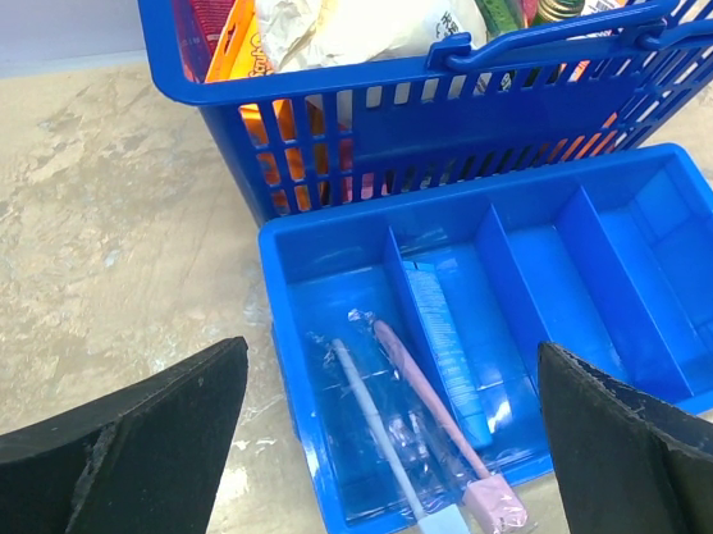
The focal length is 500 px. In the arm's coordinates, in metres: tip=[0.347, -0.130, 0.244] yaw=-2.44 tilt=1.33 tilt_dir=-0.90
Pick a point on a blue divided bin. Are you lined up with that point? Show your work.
Blue divided bin: pixel (612, 256)
Going straight down, the gripper lands at: (364, 458)
Gap right in the image ≈ 0.183 m
Gap up in the image ≈ 0.142 m
Image right, in the arm's axes = (cos(yaw), sin(yaw)) = (cos(-2.44), sin(-2.44)) = (-0.764, -0.645)
Image up, in the arm's axes = (-sin(yaw), cos(yaw)) = (0.645, -0.764)
Move = gap right × image right + gap up × image up = 0.183 × (-0.764, -0.645) + 0.142 × (0.645, -0.764) = (-0.048, -0.227) m
Goal = tip + move = (0.347, -0.130) + (-0.048, -0.227) = (0.299, -0.357) m
Length of the move = √((-0.048)² + (-0.227)²) = 0.232 m
Lined up (within 0.02 m)? 0.232 ≥ 0.02, so no
